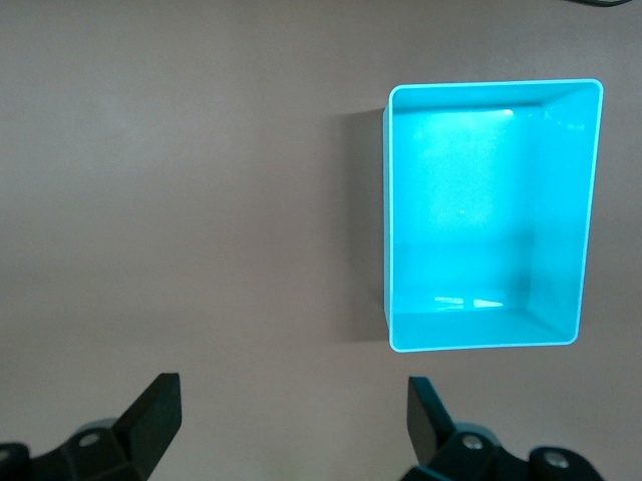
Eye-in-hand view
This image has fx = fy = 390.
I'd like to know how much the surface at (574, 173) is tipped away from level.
88 deg.
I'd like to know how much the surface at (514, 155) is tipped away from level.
0 deg.
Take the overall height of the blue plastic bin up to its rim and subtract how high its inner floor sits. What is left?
4.2 inches.
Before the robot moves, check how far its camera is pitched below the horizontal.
79 deg.
